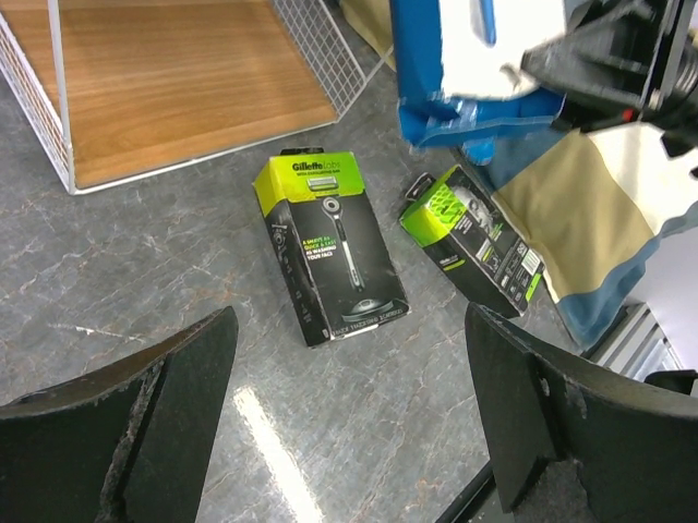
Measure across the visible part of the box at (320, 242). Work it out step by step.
True size: about 10.7 cm
Edge pixels: (277, 257), (377, 223)
Size in pixels = sqrt((377 - 277)^2 + (257 - 223)^2) = 106 px
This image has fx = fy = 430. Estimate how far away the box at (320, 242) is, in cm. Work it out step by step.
Depth = focal length * true size / size in pixels = 430 * 10.7 / 106 = 43.4 cm
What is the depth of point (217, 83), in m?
0.446
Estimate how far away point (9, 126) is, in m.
0.348
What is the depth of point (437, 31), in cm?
22.2
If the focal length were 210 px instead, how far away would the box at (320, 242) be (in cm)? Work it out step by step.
Depth = focal length * true size / size in pixels = 210 * 10.7 / 106 = 21.2 cm
